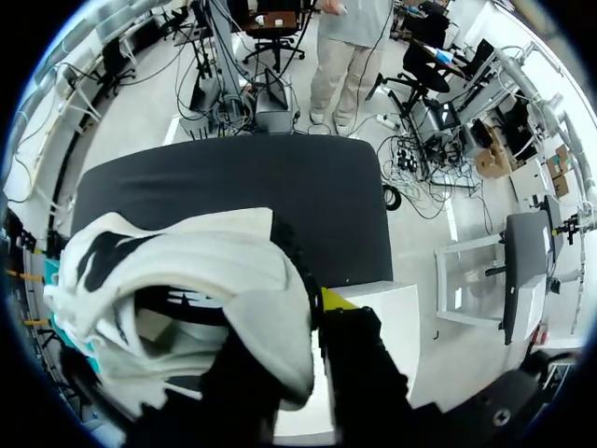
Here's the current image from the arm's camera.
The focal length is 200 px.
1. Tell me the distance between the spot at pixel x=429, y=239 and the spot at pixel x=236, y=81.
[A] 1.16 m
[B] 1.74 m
[B]
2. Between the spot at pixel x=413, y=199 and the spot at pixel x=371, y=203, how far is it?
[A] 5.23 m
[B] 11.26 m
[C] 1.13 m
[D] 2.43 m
[C]
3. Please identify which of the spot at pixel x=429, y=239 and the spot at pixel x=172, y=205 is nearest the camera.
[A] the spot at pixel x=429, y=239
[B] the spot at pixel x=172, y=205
[B]
